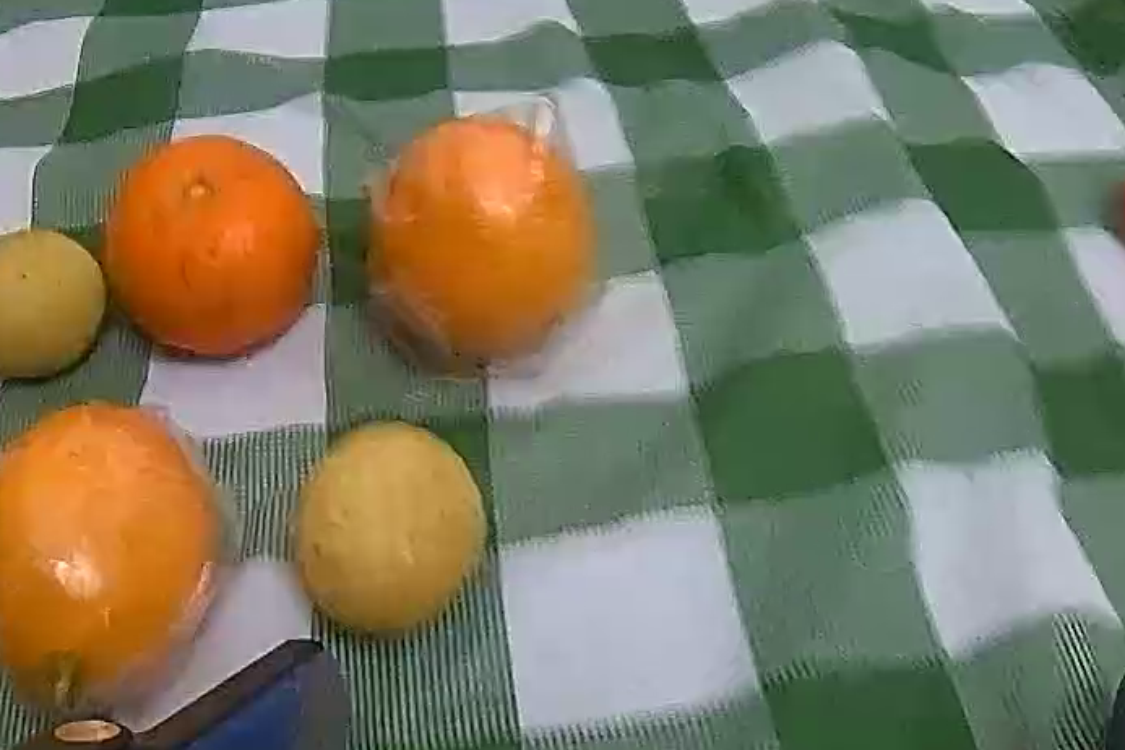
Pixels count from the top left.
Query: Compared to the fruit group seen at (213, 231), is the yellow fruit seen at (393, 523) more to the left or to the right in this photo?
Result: Right.
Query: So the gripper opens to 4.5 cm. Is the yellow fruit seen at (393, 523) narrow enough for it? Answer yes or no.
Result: Yes.
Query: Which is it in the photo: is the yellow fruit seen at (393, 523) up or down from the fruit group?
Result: Down.
